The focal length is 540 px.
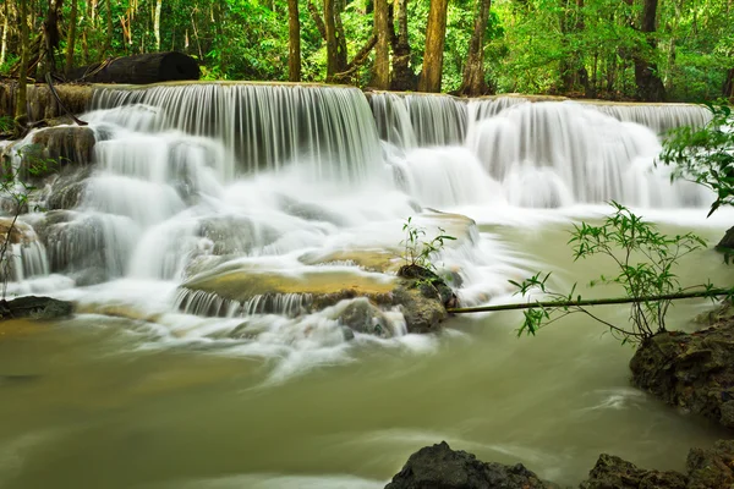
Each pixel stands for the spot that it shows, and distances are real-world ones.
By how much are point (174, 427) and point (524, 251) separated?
575 centimetres

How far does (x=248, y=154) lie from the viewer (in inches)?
365

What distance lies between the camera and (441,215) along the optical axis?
839 centimetres

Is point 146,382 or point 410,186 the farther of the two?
point 410,186

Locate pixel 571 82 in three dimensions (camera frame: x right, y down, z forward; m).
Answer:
(6.28, -4.97, 16.70)

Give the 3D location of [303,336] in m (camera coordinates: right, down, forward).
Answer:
(-0.53, 0.78, 4.58)

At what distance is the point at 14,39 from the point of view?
1238cm

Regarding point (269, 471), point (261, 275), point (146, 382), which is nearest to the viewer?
point (269, 471)

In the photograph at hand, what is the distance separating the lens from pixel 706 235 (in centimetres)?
912

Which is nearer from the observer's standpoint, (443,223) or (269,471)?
(269,471)

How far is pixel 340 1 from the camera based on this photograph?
19.3 m

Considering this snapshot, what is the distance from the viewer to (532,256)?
7527 millimetres

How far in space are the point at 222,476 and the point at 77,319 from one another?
3.15 m

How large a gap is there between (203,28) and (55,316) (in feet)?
43.0

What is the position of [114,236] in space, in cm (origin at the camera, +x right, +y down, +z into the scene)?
(-310, -10, 669)

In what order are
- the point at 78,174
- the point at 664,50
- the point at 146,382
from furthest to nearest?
the point at 664,50 → the point at 78,174 → the point at 146,382

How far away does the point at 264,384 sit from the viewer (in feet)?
12.8

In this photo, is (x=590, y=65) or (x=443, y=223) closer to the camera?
(x=443, y=223)

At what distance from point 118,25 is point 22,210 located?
10.4 m

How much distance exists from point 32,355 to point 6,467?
157 centimetres

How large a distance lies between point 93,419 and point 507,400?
264cm

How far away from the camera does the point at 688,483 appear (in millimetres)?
2219

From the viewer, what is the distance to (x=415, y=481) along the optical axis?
2301 mm
